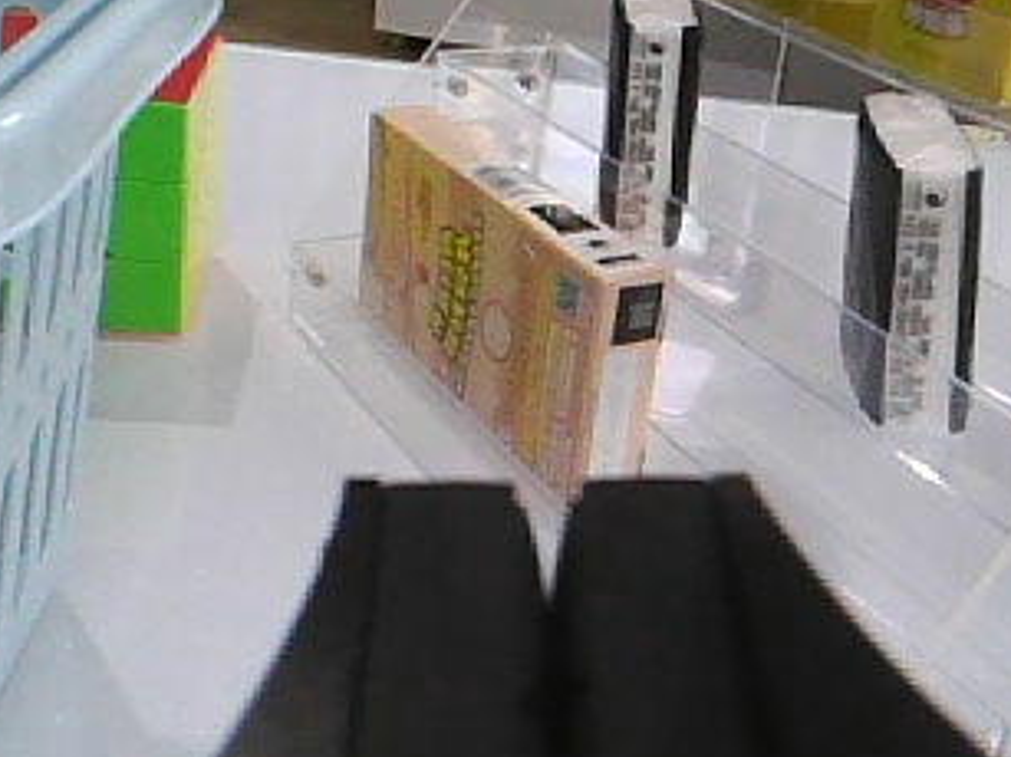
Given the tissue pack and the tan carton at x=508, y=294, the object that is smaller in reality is the tissue pack.
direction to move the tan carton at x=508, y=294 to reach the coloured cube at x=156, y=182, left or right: left
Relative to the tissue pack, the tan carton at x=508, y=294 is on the left in the image.
